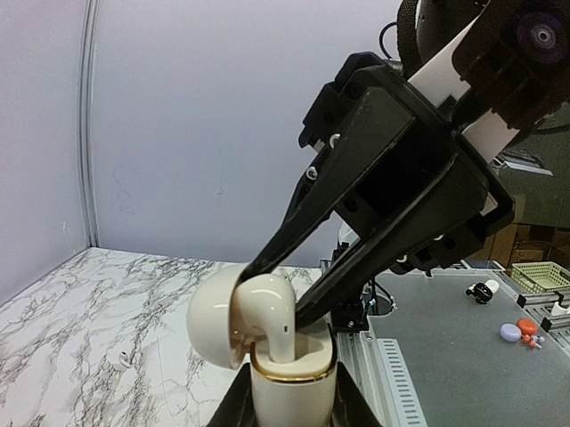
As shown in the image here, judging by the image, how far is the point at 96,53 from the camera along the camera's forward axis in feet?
2.25

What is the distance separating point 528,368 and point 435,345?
0.630 feet

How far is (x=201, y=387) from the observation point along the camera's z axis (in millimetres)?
369

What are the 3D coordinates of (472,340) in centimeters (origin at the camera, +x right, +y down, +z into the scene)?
(35.0, 23.2, 47.4)

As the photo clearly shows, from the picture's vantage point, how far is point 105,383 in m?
0.34

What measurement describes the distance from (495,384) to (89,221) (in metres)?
1.10

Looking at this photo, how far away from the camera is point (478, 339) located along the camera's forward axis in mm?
475

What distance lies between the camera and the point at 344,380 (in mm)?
77

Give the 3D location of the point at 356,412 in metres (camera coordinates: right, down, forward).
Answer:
(0.016, 0.047, 0.062)

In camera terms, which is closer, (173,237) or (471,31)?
(471,31)

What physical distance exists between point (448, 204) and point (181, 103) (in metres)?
0.78

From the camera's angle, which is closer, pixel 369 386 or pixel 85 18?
pixel 369 386

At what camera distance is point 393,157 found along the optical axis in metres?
0.11

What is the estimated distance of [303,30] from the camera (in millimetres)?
650

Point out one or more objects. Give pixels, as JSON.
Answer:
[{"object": "green basket", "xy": [541, 277]}]

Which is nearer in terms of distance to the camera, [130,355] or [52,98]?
[130,355]

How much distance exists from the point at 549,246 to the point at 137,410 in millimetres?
3776

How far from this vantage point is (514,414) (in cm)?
29.4
